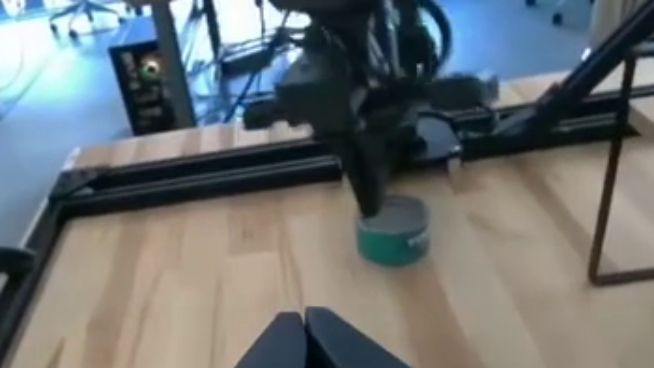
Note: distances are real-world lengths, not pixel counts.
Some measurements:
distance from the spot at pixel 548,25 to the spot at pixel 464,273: 114.9 inches
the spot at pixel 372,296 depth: 19.3 inches
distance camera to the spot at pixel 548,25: 123.7 inches
